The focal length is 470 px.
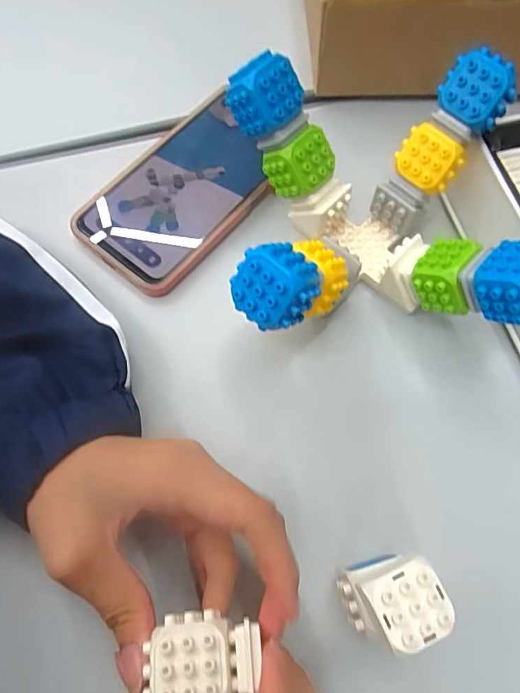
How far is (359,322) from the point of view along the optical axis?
0.30 m

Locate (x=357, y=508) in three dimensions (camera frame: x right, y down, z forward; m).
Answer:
(0.057, 0.094, 0.261)

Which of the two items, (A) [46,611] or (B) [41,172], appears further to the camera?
(B) [41,172]

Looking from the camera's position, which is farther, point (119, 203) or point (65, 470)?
point (119, 203)

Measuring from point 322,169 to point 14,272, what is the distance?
18.6cm

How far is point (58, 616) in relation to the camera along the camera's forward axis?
0.24 metres

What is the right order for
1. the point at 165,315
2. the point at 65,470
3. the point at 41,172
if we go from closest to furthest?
the point at 65,470
the point at 165,315
the point at 41,172

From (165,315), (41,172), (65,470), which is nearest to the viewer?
(65,470)

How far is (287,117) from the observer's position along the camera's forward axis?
269 millimetres

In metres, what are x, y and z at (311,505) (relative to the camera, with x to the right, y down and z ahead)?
(0.030, 0.092, 0.260)

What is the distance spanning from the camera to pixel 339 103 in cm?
37.8

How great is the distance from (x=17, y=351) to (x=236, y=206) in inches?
6.54

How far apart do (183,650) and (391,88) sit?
390 millimetres

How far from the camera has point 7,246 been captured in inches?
10.81

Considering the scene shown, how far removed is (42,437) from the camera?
0.21 m

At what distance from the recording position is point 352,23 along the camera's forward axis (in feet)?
1.05

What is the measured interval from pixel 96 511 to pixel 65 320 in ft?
0.39

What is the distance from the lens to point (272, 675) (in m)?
0.17

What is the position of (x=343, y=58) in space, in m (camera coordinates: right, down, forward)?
(0.059, -0.202, 0.346)

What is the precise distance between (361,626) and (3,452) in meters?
0.18

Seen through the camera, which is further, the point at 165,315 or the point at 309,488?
the point at 165,315

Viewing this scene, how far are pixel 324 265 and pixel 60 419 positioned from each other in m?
0.15

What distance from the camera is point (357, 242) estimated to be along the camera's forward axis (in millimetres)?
319
